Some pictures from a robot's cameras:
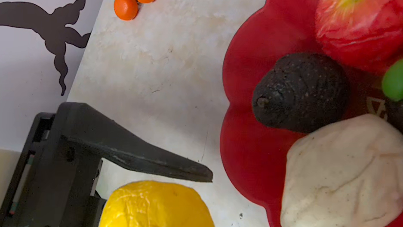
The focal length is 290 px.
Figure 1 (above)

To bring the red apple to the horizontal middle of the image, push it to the left.
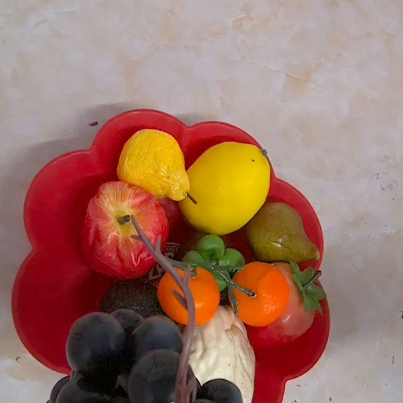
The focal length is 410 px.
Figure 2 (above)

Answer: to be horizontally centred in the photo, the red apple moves right.
